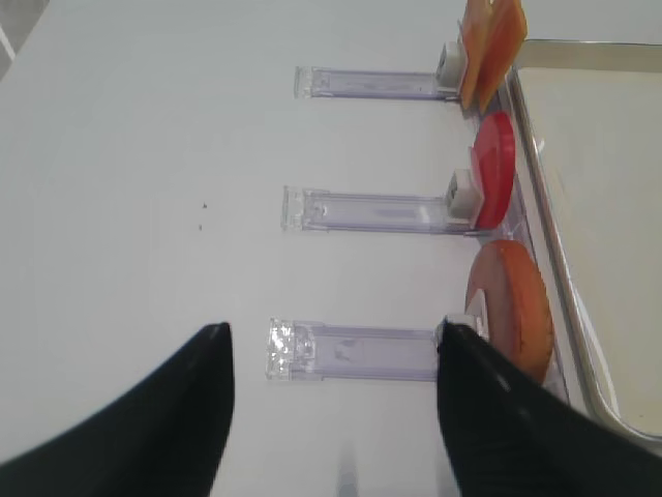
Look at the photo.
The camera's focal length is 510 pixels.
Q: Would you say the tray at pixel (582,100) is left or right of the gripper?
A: I'd say right.
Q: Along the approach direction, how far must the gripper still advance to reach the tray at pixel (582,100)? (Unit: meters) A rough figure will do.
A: 0.38 meters forward.
